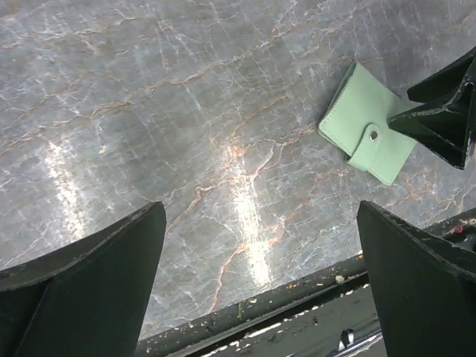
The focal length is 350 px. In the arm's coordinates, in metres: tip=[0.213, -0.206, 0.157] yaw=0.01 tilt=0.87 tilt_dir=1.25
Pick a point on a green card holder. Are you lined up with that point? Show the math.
Green card holder: pixel (377, 148)
Going straight down, the gripper lands at: (198, 177)
Error right in the image: about 0.172 m
Error up in the image: about 0.023 m
Image right, in the arm's axes = (cos(yaw), sin(yaw)) = (cos(0.01), sin(0.01)) = (1.000, 0.010)
Image up, in the arm's axes = (-sin(yaw), cos(yaw)) = (-0.010, 1.000)
Move = error right * image right + error up * image up = 0.172 * (1.000, 0.010) + 0.023 * (-0.010, 1.000) = (0.172, 0.025) m
Target = tip + move = (0.213, -0.206) + (0.172, 0.025) = (0.385, -0.181) m
Distance to move = sqrt(0.172^2 + 0.025^2) = 0.174 m
Lined up (within 0.02 m)? 0.174 >= 0.02, so no
